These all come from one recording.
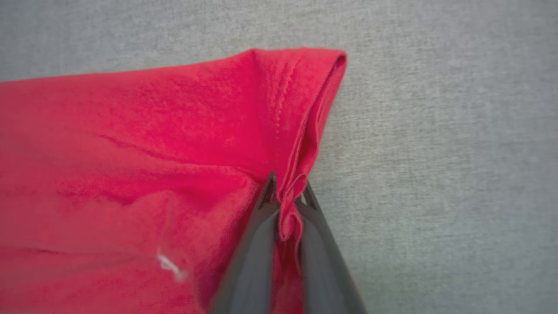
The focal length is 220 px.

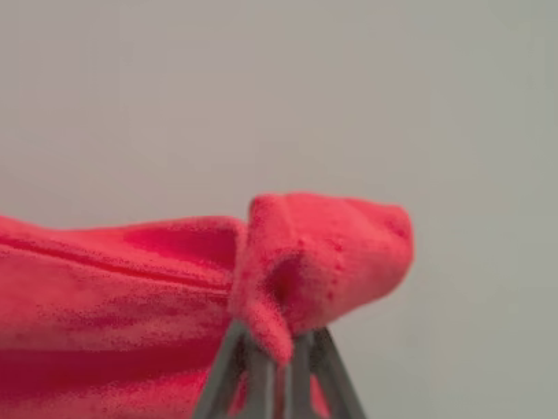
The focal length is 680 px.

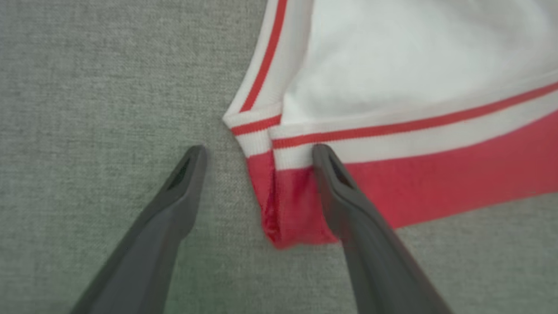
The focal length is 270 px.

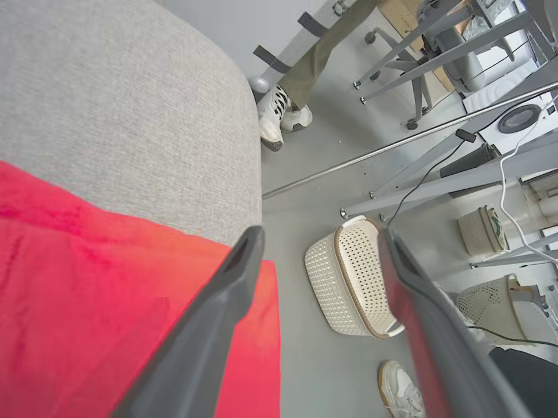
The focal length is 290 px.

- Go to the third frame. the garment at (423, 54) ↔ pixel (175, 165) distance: 4 inches
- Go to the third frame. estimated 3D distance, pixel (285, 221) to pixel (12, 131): 4 inches
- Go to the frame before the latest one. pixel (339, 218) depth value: 3 inches
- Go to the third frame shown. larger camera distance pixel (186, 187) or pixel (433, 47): Pixel (433, 47)
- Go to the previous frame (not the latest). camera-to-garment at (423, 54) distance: 4 inches
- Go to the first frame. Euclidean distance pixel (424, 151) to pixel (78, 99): 7 inches
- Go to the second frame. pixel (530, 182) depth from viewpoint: 10 inches
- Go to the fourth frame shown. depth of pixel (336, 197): 44 inches
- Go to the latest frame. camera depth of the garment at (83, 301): 7 inches
